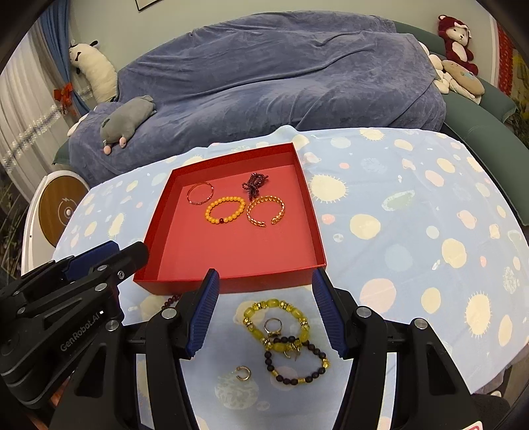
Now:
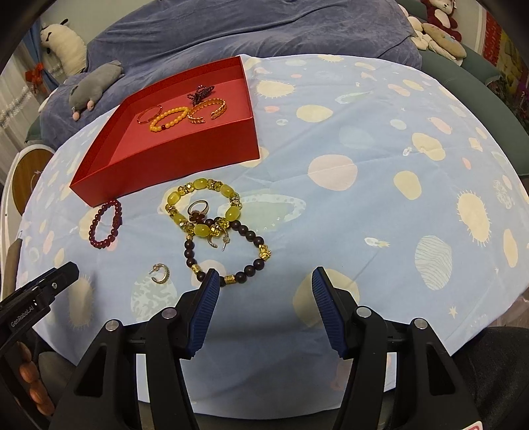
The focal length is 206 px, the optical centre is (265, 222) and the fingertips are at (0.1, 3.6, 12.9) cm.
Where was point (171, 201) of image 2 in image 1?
[247, 316]
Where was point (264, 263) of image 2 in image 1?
[325, 370]
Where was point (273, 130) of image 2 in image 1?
[332, 248]
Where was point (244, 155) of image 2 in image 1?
[309, 280]
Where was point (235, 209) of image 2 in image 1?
[305, 332]
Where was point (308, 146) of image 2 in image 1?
[361, 270]
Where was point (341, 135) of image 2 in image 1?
[387, 256]
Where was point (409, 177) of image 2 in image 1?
[433, 293]
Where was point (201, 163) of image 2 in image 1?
[271, 284]
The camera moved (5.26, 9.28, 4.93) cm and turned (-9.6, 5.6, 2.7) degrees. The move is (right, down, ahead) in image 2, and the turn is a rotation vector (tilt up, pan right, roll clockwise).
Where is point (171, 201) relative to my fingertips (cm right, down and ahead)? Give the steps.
Match in image 1: (247, 316)
Lens distortion: too large to triangulate
Depth ≈ 18.5 cm
Right of the camera ≈ -9.2 cm
Down from the camera ≈ -2.0 cm
From the fingertips = (right, down, depth) - fingertips = (-9.2, -2.0, 18.5) - (0.1, 3.6, 12.9) = (-9.3, -5.6, 5.6) cm
Between the fingers? no
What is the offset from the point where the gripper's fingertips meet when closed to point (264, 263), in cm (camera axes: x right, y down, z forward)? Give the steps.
Match in image 1: (325, 370)
Lens distortion: too large to triangulate
Depth ≈ 14.8 cm
Right of the camera = (x - centre x) * depth / focal length = (264 - 265) * 14.8 / 206 = -0.1 cm
Down from the camera = (y - centre y) * depth / focal length = (263 - 222) * 14.8 / 206 = 2.9 cm
From the fingertips = (right, down, depth) - fingertips = (-0.1, 2.9, 14.8) - (0.1, 3.6, 12.9) = (-0.2, -0.7, 1.9) cm
Between the fingers? no
